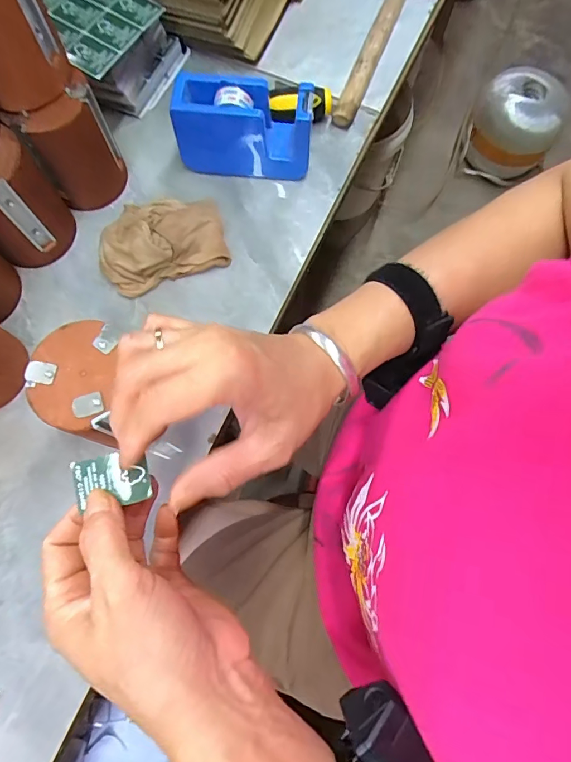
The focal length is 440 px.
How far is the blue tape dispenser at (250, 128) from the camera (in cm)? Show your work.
Edges: (171, 123), (312, 123)
Physical size ≈ 13.9 cm
Size in the image = 312 − 171 = 141 px
Depth = focal length × physical size / size in the image = 440 × 13.9 / 141 = 43.4 cm
